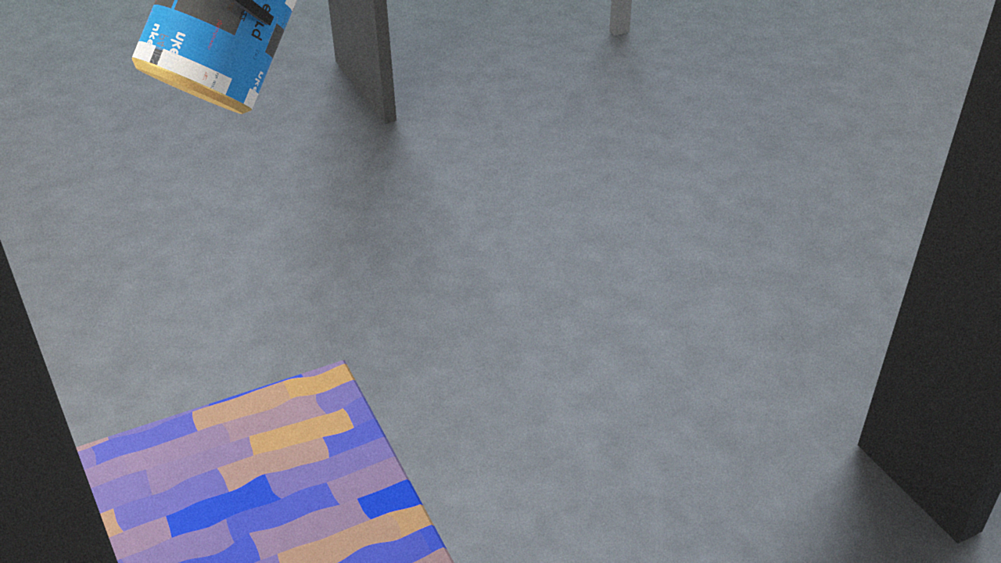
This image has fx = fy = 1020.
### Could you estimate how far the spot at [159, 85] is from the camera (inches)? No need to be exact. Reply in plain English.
Close to 116 inches.

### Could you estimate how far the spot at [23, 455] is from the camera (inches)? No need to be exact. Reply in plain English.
Close to 13 inches.

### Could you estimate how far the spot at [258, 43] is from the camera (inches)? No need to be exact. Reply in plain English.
Close to 23 inches.

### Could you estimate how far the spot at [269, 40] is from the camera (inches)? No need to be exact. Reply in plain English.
Close to 24 inches.

